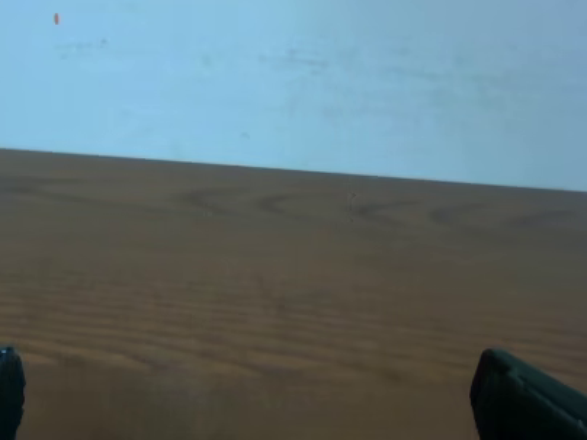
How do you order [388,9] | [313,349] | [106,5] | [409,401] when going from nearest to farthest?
[409,401]
[313,349]
[106,5]
[388,9]

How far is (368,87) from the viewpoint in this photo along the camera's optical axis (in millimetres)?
597

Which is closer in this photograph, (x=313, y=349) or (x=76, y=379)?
(x=76, y=379)

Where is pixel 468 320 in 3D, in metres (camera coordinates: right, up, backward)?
(0.144, -0.083, -0.413)

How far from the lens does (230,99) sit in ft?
1.92

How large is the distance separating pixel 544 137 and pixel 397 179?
0.643 feet

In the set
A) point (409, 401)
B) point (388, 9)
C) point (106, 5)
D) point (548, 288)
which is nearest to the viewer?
point (409, 401)

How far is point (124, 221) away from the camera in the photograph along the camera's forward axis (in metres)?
0.47

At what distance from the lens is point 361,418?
31.0 cm

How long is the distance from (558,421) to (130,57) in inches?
22.62

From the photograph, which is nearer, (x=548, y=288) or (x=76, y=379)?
(x=76, y=379)

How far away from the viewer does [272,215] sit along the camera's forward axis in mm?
521

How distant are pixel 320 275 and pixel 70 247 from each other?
231mm

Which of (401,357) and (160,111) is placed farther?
(160,111)

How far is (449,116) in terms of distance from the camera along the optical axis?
0.63 m

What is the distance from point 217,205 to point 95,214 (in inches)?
5.17

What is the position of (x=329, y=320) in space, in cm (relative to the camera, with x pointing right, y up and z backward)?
(2.7, -8.0, -38.6)

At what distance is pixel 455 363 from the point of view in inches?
14.42

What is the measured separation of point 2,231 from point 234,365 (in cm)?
26.6

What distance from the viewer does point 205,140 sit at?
604mm

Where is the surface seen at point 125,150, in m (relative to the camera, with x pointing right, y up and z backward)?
(-0.222, 0.092, -0.599)

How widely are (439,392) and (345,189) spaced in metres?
0.31

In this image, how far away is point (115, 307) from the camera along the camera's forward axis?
35.9 centimetres
